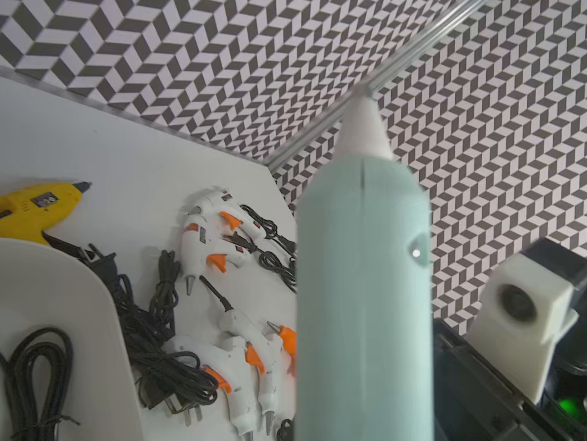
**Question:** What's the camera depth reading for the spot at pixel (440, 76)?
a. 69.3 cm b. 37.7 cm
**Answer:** a.

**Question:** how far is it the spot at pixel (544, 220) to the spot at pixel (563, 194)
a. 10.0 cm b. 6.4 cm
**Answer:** b.

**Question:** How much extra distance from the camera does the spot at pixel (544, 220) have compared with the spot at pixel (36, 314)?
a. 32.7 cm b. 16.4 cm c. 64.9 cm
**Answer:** a.

